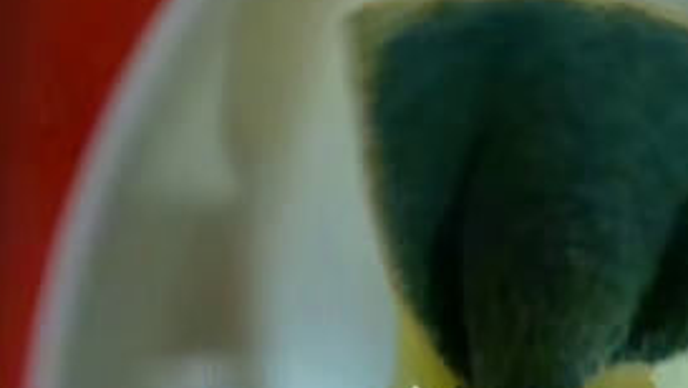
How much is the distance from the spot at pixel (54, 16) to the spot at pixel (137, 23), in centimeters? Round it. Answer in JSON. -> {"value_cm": 1}
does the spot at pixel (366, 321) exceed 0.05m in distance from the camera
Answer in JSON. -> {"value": true}
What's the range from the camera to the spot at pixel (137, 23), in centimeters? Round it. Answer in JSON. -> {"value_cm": 10}
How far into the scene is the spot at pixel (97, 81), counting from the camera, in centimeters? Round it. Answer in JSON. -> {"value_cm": 10}
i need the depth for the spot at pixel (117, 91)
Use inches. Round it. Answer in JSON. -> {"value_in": 4}
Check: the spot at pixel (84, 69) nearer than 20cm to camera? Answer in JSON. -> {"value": true}
